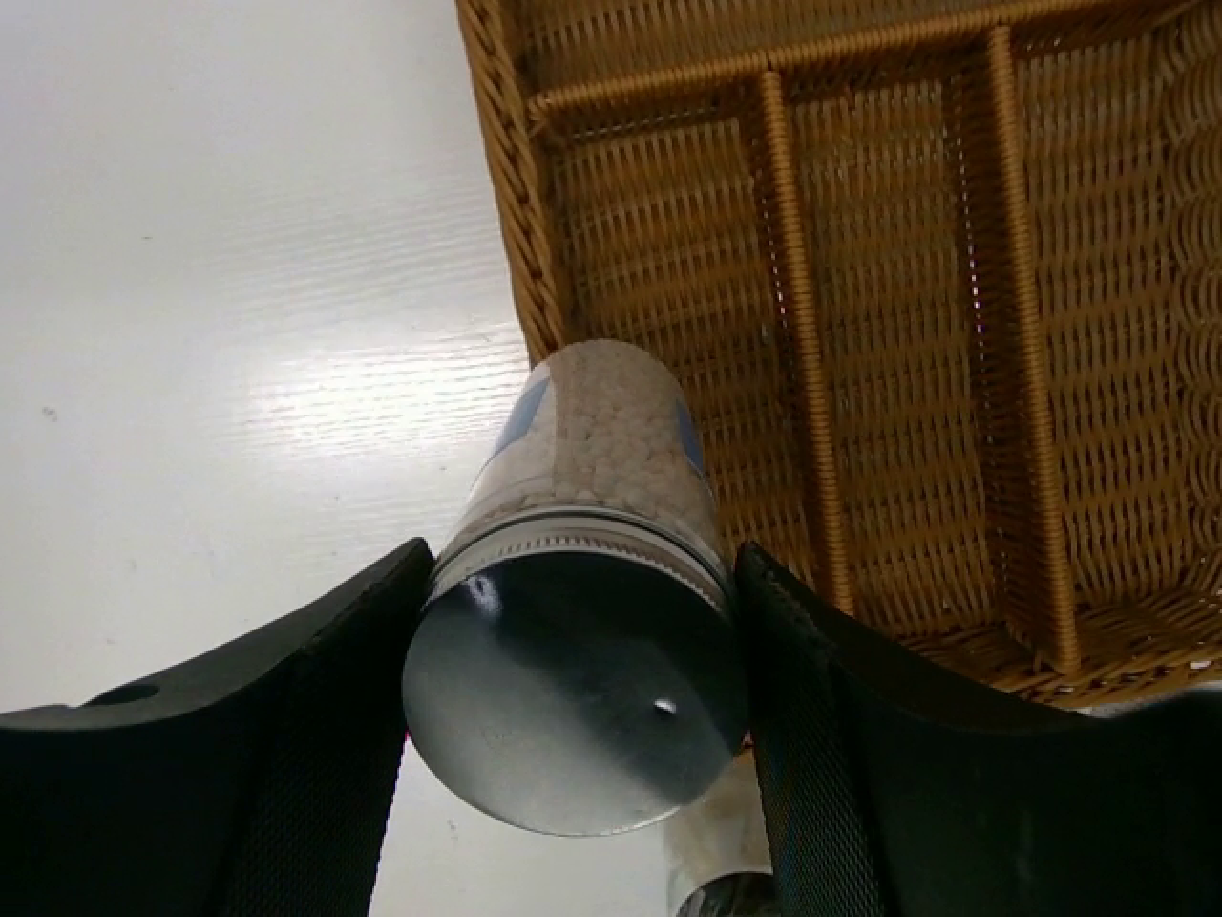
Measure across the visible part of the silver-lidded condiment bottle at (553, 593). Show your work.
Actual size ≈ 4.6 cm
Edge pixels: (422, 612), (727, 569)
Apparent size = √((727 − 422)² + (612 − 569)²) = 308 px
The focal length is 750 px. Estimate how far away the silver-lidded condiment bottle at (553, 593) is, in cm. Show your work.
Distance = focal length × actual size ÷ apparent size = 750 × 4.6 ÷ 308 = 11.2 cm
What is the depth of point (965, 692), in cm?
7.6
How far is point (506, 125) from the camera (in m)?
0.276
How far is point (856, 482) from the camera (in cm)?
34.8
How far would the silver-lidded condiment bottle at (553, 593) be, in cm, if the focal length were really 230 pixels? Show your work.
Distance = focal length × actual size ÷ apparent size = 230 × 4.6 ÷ 308 = 3.4 cm
